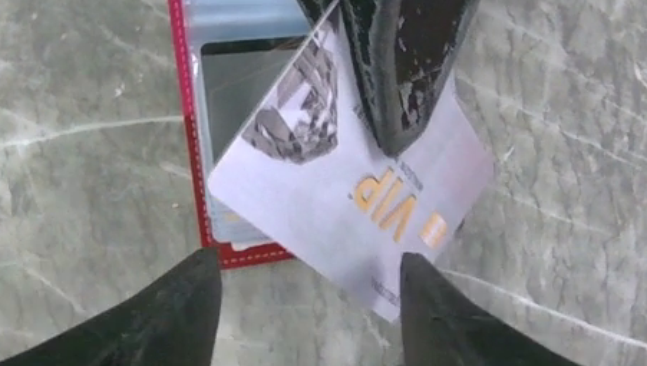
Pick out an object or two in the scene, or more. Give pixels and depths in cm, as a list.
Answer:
- pale VIP card (365, 197): 14.1 cm

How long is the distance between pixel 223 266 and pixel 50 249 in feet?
0.20

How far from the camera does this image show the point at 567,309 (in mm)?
282

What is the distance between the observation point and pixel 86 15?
0.21 meters

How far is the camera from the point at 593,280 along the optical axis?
0.28m

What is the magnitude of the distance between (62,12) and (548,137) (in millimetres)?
194

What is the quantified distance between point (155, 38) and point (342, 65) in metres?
0.12

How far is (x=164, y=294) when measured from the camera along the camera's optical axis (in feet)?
0.36

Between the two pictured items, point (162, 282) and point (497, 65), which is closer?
point (162, 282)

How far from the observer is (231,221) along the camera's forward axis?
218mm

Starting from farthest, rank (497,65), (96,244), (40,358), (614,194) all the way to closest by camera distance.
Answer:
(614,194)
(497,65)
(96,244)
(40,358)

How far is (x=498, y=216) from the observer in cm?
26.4

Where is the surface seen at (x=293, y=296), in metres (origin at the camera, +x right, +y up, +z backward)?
(-0.012, -0.046, -0.251)

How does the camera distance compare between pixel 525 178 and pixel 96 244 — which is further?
pixel 525 178

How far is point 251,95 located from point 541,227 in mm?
142

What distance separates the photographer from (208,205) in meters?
0.21

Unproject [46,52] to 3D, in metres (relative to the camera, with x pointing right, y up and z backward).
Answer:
(-0.094, 0.044, -0.212)

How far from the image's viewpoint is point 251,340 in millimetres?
250
